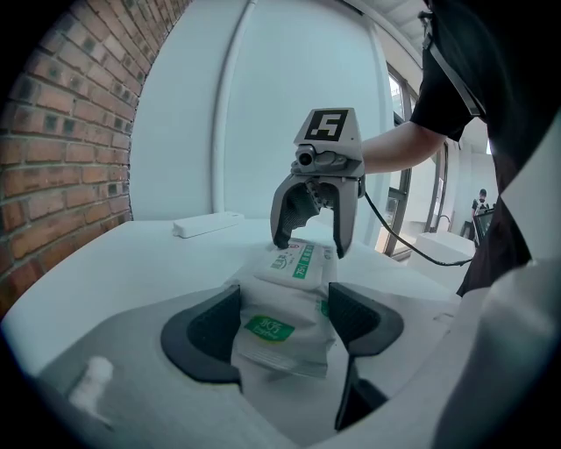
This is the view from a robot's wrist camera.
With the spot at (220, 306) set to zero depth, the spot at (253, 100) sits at thirty-six centimetres.
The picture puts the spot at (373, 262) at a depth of twenty-five centimetres.
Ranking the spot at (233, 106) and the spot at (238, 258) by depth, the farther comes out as the spot at (233, 106).
